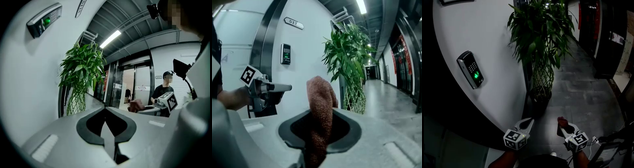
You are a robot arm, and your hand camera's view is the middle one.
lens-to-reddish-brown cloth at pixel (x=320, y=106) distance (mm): 80
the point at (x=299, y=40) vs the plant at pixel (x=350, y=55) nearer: plant at pixel (x=350, y=55)
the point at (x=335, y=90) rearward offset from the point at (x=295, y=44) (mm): 546
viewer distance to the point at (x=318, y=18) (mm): 777
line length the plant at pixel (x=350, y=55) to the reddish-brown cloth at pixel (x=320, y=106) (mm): 600
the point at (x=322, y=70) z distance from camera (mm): 812
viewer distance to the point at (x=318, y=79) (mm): 98
